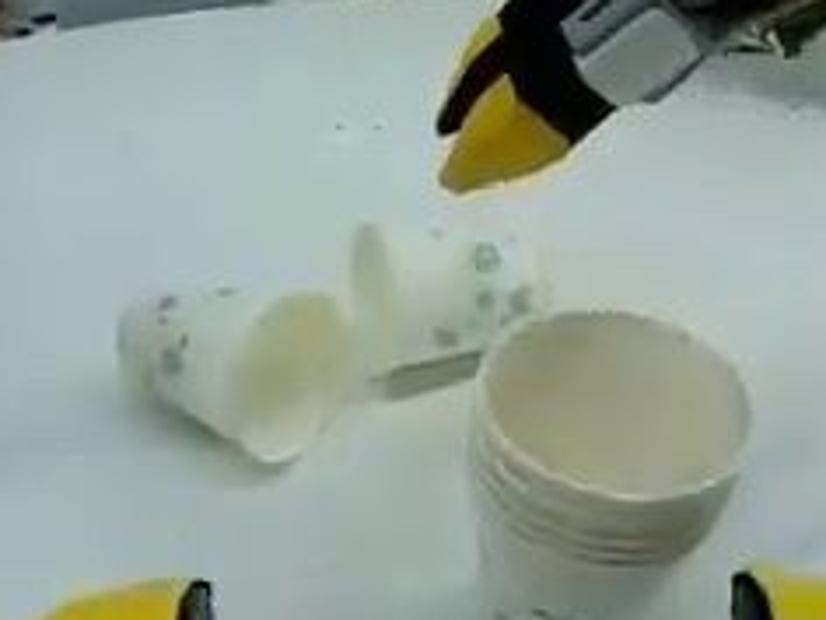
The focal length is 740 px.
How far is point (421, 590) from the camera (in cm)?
24.7
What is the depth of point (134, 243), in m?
0.448
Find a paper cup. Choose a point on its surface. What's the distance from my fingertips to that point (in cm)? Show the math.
Where the fingertips would meet: at (452, 530), depth ≈ 12.4 cm
Paper cup: at (257, 366), depth ≈ 28.0 cm
Forward = object depth − fingertip depth = 28.0 − 12.4 = 15.6 cm
Right of the fingertips ≈ -8.0 cm
Down from the fingertips ≈ -0.3 cm
Total distance = √(forward² + right² + down²) = √(15.6² + (-8.0)² + (-0.3)²) = 17.5 cm
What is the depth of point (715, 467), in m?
0.179
